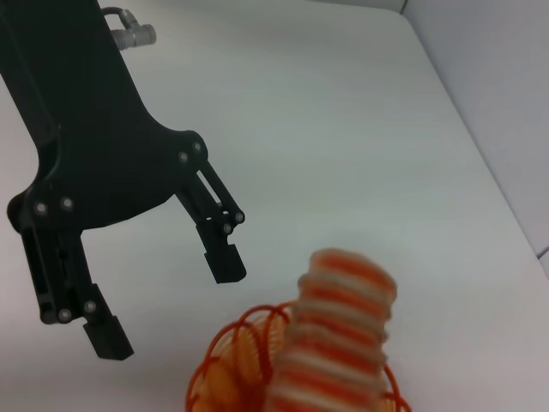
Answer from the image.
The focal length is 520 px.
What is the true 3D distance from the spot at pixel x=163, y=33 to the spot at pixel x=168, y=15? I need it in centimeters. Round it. I get 4 centimeters.
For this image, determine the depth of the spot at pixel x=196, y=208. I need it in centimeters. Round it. Its depth is about 22 centimeters.
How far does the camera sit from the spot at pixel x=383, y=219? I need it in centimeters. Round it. Depth: 45 centimeters.
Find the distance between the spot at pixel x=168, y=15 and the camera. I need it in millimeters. Looks like 579 millimeters.
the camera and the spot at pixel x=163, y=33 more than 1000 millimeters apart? No
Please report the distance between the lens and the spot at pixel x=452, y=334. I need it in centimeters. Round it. I'd estimate 39 centimeters.
